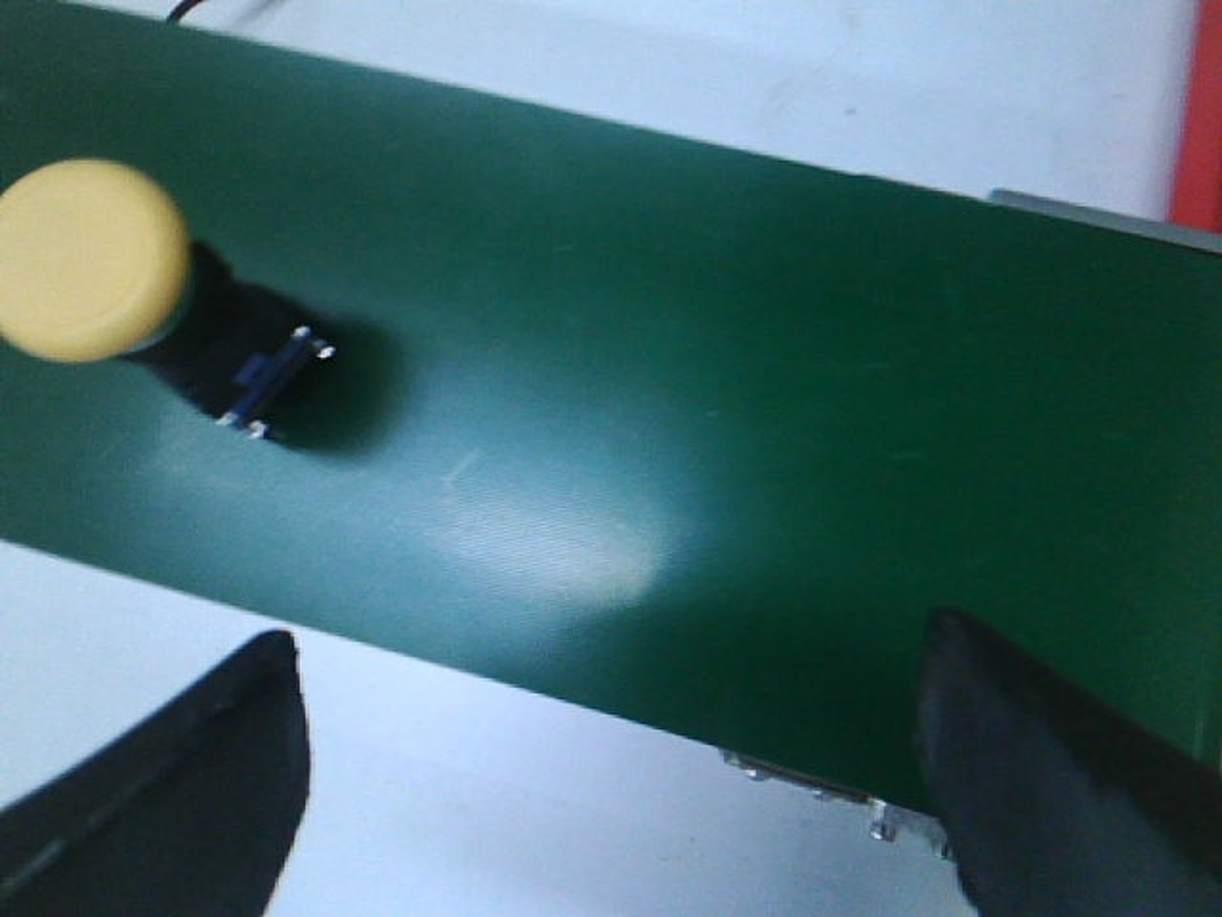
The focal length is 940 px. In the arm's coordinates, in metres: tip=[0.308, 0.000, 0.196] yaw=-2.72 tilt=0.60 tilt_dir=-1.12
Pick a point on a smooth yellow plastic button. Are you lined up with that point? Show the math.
Smooth yellow plastic button: pixel (96, 243)
Going straight down, the gripper lands at: (636, 682)
Gap right in the picture ≈ -0.087 m
Gap up in the picture ≈ 0.073 m
Picture right, in the arm's axes = (cos(yaw), sin(yaw)) = (cos(-2.72), sin(-2.72)) = (-0.912, -0.409)
Picture up, in the arm's axes = (-sin(yaw), cos(yaw)) = (0.409, -0.912)
Move = gap right × picture right + gap up × picture up = -0.087 × (-0.912, -0.409) + 0.073 × (0.409, -0.912) = (0.109, -0.031) m
Target = tip + move = (0.308, 0.000) + (0.109, -0.031) = (0.417, -0.031) m
Length of the move = √(0.109² + (-0.031)²) = 0.113 m
Lined up (within 0.02 m)? 0.113 ≥ 0.02, so no
